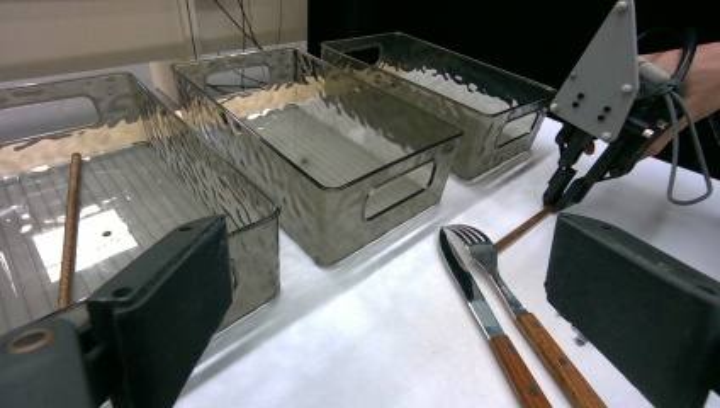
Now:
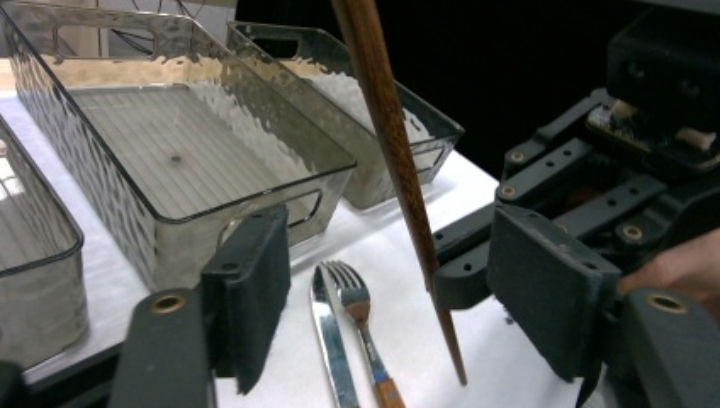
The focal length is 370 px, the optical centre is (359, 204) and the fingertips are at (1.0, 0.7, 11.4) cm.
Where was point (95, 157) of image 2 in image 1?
[260, 158]
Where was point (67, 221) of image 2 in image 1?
[263, 195]
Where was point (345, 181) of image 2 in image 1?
[454, 149]
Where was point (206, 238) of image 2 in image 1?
[355, 207]
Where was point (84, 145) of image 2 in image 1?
[248, 152]
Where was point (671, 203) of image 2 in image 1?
out of view
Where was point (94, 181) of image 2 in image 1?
[257, 179]
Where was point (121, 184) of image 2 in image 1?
[285, 172]
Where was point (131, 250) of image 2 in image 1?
[295, 229]
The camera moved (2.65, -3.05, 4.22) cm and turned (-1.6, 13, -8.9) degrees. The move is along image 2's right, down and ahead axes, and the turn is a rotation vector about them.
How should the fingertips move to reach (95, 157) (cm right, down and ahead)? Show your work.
In image 1: (260, 158)
Lens distortion: small
With the camera's turn undone = (260, 158) rotated by (1.6, -13, 8.9) degrees = (172, 120)
Shift in x = 172 - 95 = 77 px
Pixels from centre = 172 - 359 = -187 px
Depth = (focal length * move right - pixels from centre * move ahead) / shift = (370 * 2.65 - (-187) * 4.22) / 77 = (980.5 - (-789.14)) / 77 = 1769.64 / 77 = 23.0 cm
Right of the camera ≈ -16.6 cm
Down from the camera ≈ -3.0 cm
From the fingertips = (right, down, depth) - fingertips = (-16.6, -3.0, 23.0) - (1.0, 0.7, 11.4) = (-17.6, -3.7, 11.6) cm
Between the fingers? no
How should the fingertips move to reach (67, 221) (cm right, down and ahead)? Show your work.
In image 1: (263, 195)
Lens distortion: small
With the camera's turn undone = (263, 195) rotated by (1.6, -13, 8.9) degrees = (170, 160)
Shift in x = 170 - 67 = 103 px
Pixels from centre = 170 - 359 = -189 px
Depth = (focal length * move right - pixels from centre * move ahead) / shift = (370 * 2.65 - (-189) * 4.22) / 103 = (980.5 - (-797.58)) / 103 = 1778.08 / 103 = 17.3 cm
Right of the camera ≈ -13.9 cm
Down from the camera ≈ 0.8 cm
From the fingertips = (right, down, depth) - fingertips = (-13.9, 0.8, 17.3) - (1.0, 0.7, 11.4) = (-14.9, 0.1, 5.9) cm
Between the fingers? no
